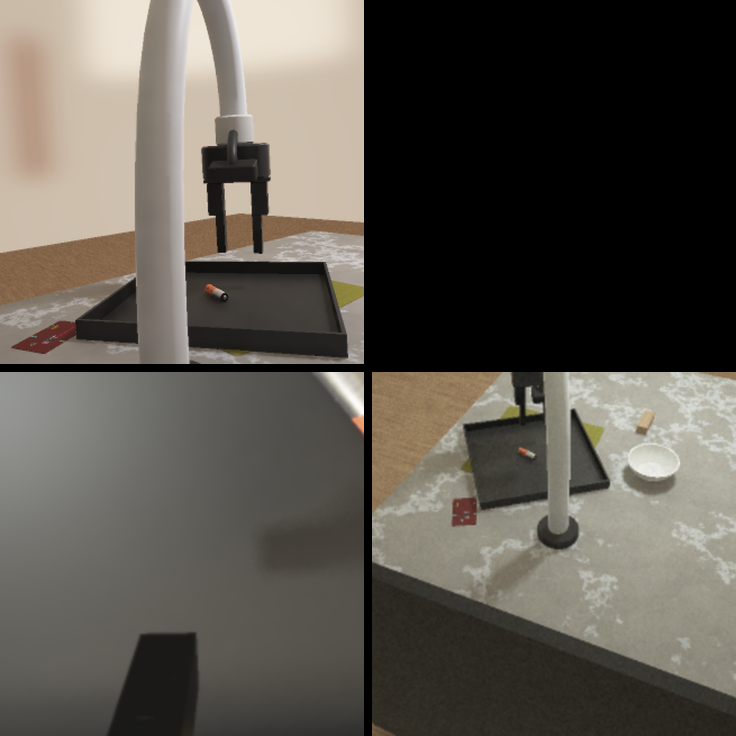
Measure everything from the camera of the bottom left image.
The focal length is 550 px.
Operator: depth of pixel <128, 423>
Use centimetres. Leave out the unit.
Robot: 17.6
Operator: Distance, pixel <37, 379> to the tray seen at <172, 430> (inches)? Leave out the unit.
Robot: 1.8
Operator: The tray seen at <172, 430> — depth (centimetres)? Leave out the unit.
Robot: 17.5
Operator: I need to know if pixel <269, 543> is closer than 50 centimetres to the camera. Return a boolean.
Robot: true
